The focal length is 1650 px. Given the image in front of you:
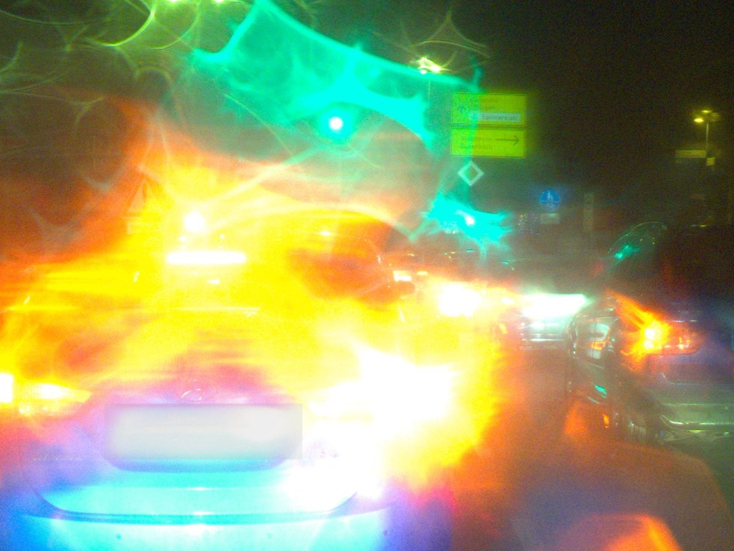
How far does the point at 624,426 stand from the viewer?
1054cm

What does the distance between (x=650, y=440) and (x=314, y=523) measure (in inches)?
235

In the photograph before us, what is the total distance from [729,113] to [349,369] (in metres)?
43.1

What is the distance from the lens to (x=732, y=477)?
1074 centimetres

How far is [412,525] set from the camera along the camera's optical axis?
18.0ft

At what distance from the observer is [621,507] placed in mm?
9824

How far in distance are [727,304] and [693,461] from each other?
102 centimetres

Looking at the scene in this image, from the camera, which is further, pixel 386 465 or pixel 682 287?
pixel 682 287

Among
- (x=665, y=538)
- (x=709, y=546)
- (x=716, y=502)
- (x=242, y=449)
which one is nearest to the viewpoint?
(x=242, y=449)

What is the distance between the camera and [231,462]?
17.9 feet

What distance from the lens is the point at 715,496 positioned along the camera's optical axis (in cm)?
1048

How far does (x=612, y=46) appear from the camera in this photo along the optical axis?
45.2 meters

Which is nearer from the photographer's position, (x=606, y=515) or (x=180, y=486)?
(x=180, y=486)

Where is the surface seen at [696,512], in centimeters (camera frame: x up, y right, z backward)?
(-144, 202, -1012)

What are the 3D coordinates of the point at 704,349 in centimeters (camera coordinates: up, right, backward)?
(-47, 217, -1058)

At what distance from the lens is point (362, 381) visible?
5.57 meters

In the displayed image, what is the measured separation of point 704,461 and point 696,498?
0.25 m

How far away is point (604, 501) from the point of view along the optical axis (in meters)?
10.5

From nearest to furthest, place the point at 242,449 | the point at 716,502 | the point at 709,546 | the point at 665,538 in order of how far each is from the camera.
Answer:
the point at 242,449 < the point at 709,546 < the point at 665,538 < the point at 716,502

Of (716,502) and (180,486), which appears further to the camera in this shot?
(716,502)

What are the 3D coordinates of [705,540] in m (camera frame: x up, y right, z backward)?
(-1.41, 1.81, -8.84)

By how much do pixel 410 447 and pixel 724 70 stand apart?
1735 inches

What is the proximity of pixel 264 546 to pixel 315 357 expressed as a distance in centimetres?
64
